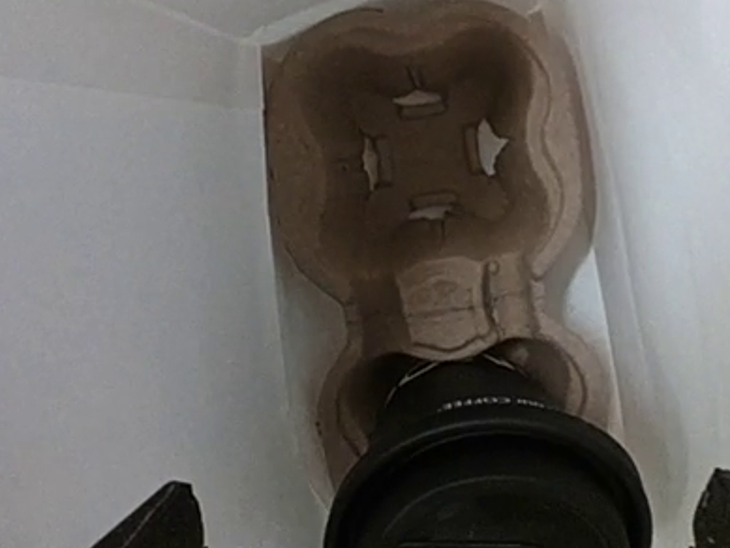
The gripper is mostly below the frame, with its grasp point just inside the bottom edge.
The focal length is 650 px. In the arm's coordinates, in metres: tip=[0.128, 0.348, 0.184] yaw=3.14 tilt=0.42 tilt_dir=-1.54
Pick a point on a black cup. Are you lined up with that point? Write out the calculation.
Black cup: at (490, 524)
Spot straight below the gripper: (453, 401)
Gap right in the image ≈ 0.009 m
Gap up in the image ≈ -0.029 m
Image right, in the arm's axes = (cos(yaw), sin(yaw)) = (cos(3.14), sin(3.14)) = (-1.000, 0.002)
Image up, in the arm's axes = (-sin(yaw), cos(yaw)) = (-0.002, -1.000)
Move = gap right × image right + gap up × image up = 0.009 × (-1.000, 0.002) + (-0.029) × (-0.002, -1.000) = (-0.009, 0.029) m
Goal = tip + move = (0.128, 0.348) + (-0.009, 0.029) = (0.119, 0.377) m
Length of the move = √((-0.009)² + 0.029²) = 0.030 m
Lined up (within 0.02 m)? 0.030 ≥ 0.02, so no
